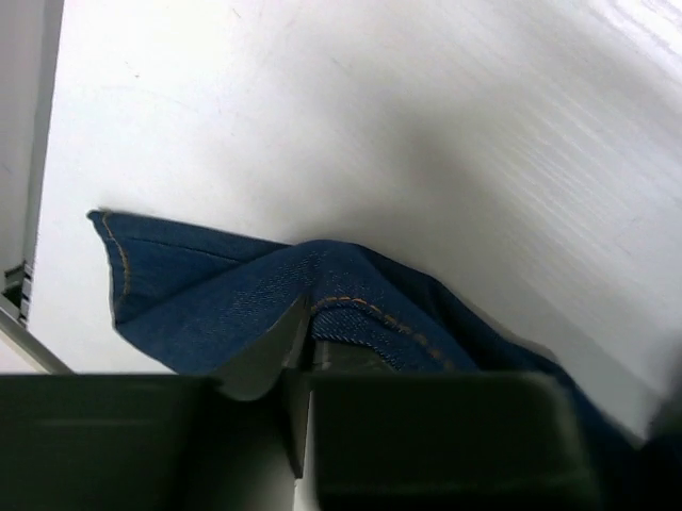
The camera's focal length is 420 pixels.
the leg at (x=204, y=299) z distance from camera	8.4 inches.
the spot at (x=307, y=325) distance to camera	4.4 inches.
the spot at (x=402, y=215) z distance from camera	6.4 inches.
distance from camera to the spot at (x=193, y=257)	8.5 inches.
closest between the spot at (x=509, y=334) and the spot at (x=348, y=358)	The spot at (x=348, y=358).
